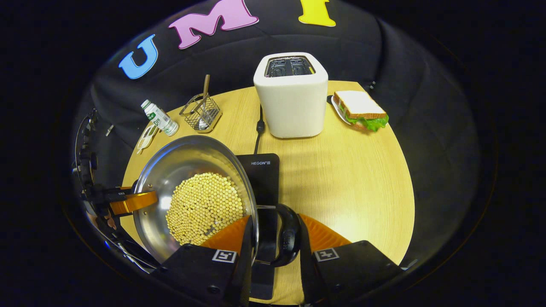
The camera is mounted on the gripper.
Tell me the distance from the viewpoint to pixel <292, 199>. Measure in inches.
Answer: About 9.4 in
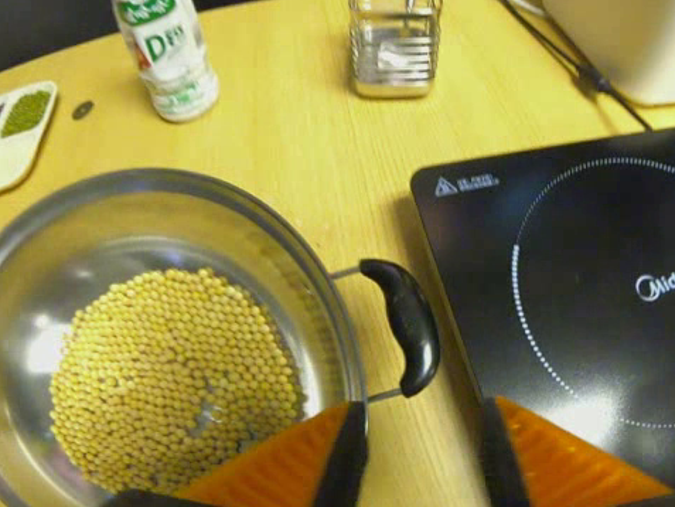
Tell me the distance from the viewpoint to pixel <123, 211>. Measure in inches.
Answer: About 11.0 in
